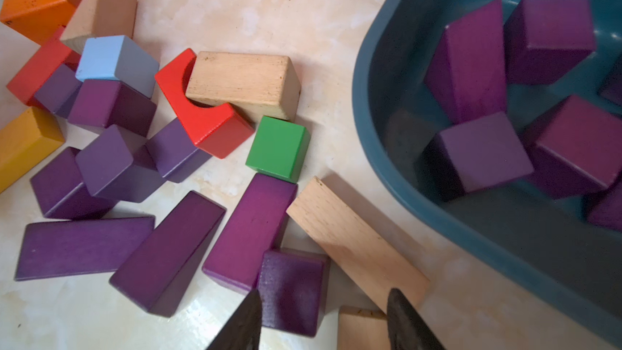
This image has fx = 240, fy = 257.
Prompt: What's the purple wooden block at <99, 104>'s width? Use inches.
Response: Side to side, the width of the purple wooden block at <99, 104> is about 1.1 in.

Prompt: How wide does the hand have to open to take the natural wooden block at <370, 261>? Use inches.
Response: A gripper closing on the natural wooden block at <370, 261> needs an opening of about 0.9 in.

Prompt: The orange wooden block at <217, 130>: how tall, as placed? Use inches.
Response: As it sits, the orange wooden block at <217, 130> is 1.1 in tall.

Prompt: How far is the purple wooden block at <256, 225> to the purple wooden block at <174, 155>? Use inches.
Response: Measured in 3D, the distance from the purple wooden block at <256, 225> to the purple wooden block at <174, 155> is 2.7 in.

